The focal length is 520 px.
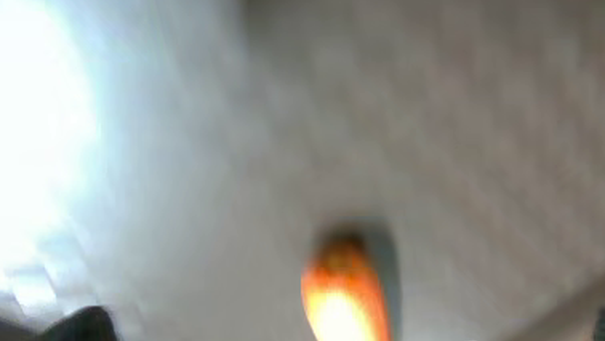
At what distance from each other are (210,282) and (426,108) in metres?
0.103

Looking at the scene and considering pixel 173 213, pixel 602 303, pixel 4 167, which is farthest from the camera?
pixel 602 303

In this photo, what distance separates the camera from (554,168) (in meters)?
0.194

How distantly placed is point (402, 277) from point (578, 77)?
106 millimetres

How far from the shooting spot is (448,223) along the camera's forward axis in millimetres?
203

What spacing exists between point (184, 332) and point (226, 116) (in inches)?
4.03

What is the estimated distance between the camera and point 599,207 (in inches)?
8.37

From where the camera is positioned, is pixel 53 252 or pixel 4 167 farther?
pixel 53 252

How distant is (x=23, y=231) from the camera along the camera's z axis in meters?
0.173

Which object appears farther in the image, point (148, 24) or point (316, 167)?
point (316, 167)

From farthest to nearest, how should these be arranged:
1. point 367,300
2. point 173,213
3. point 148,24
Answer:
1. point 367,300
2. point 173,213
3. point 148,24

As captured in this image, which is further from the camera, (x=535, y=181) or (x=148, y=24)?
(x=535, y=181)

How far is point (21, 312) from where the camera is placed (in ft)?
0.639

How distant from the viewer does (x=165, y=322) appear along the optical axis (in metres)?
0.211

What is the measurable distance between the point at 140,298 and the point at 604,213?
0.194 metres

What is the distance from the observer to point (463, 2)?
0.146 metres

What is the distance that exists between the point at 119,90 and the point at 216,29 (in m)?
0.032

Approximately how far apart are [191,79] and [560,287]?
202 mm

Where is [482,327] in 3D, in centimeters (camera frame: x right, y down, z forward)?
(9.0, 7.8, 25.3)

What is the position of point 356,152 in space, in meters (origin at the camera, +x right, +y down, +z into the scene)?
(0.018, -0.006, 0.174)

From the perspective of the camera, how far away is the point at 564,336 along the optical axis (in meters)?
0.268

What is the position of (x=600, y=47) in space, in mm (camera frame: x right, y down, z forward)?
(100, -41, 162)

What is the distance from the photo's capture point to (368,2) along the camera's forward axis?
14.2 cm
